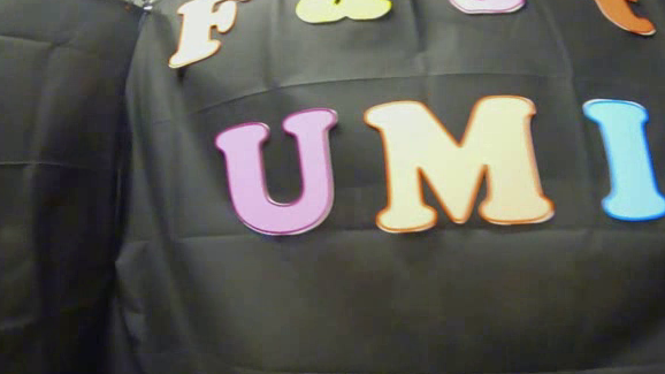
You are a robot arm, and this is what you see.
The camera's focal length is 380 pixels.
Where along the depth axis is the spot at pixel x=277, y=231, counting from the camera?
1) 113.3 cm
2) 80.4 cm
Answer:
2
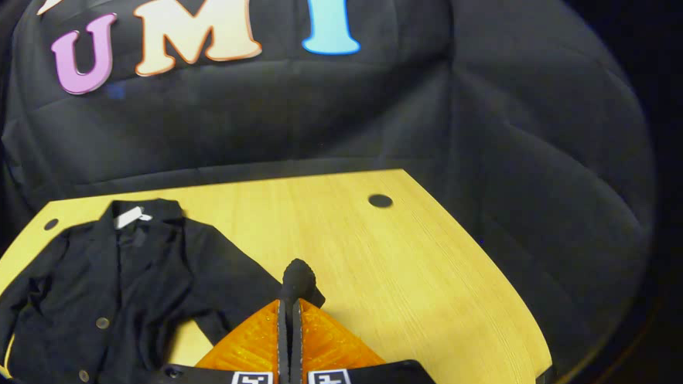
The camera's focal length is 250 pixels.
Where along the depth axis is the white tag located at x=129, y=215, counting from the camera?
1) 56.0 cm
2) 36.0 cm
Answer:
2
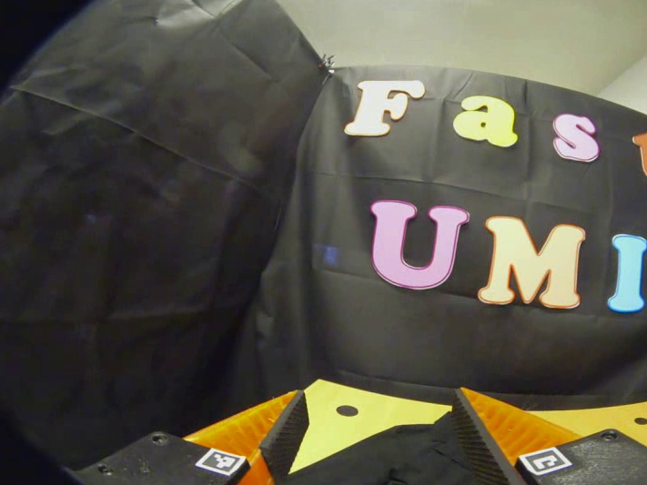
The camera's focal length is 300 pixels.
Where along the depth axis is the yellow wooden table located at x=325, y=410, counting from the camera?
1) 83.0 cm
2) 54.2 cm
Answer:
2
